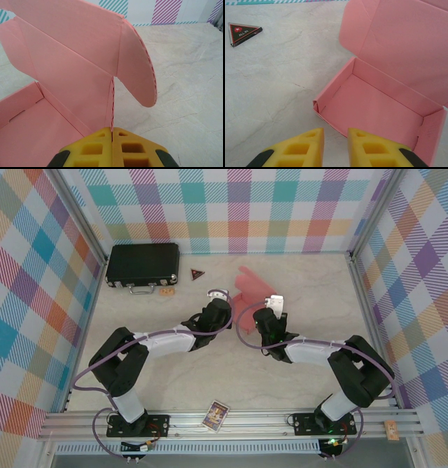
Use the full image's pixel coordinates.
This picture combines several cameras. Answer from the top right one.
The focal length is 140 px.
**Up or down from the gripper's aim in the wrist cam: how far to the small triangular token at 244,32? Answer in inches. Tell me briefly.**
1.8 inches up relative to the gripper axis.

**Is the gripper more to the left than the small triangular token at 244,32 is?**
Nope

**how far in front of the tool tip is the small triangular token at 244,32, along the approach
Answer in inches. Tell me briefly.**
The small triangular token at 244,32: 9.0 inches.

